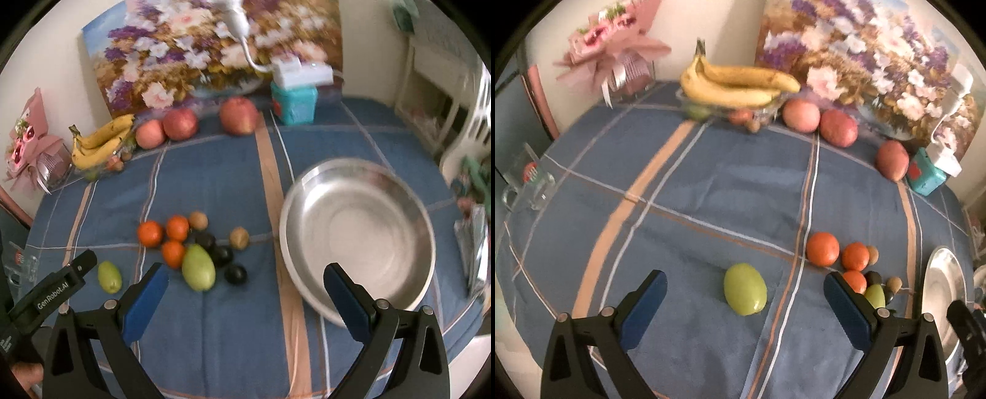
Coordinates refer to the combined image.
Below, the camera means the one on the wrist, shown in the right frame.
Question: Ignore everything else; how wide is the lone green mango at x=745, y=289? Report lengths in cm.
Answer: 3.8 cm

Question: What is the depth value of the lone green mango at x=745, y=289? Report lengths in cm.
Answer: 15.0 cm

